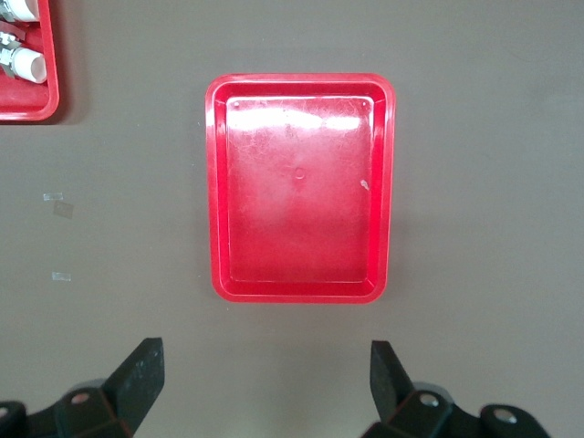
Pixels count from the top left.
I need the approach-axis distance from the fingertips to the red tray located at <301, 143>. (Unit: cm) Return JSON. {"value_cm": 38.0}
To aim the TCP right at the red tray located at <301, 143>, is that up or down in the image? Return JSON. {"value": "up"}
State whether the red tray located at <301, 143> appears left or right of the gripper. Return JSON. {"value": "right"}
